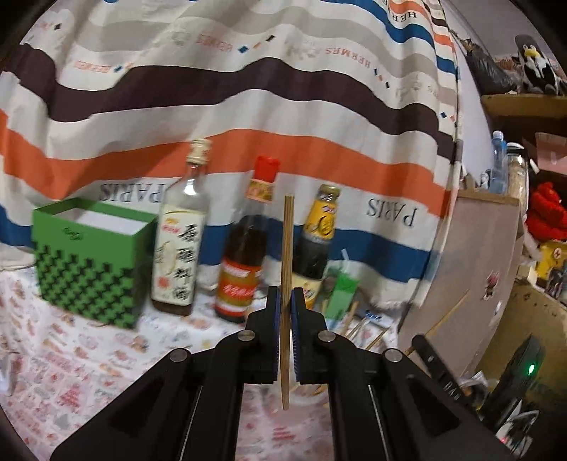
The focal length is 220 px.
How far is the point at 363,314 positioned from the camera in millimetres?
450

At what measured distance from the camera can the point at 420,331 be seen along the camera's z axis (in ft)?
1.249

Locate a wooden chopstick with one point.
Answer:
(286, 248)

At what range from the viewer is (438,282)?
371 mm

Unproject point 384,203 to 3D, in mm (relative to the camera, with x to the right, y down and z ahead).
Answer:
(200, -65, 391)

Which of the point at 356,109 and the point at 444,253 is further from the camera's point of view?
the point at 444,253

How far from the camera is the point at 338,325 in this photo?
383 mm

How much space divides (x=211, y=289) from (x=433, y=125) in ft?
1.680

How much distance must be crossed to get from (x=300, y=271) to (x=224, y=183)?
0.178 m

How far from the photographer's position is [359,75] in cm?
28.9

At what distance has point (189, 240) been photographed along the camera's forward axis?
27.5 centimetres

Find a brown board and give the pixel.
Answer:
[471,277]

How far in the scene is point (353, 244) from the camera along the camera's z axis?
42.2 centimetres

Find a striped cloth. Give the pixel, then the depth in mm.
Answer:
(230, 88), 293 mm

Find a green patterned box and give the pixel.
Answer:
(88, 262)

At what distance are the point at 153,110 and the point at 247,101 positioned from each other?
0.142m

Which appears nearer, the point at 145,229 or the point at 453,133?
the point at 145,229

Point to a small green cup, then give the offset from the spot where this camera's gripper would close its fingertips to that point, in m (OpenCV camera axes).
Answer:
(342,292), offset (0.107, 0.064, 0.240)

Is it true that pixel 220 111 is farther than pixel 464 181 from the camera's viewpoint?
No

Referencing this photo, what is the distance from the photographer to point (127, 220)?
0.905 ft

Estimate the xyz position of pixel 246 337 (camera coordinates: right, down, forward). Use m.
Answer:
(-0.014, 0.039, 0.077)

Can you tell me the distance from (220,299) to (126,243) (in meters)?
0.173
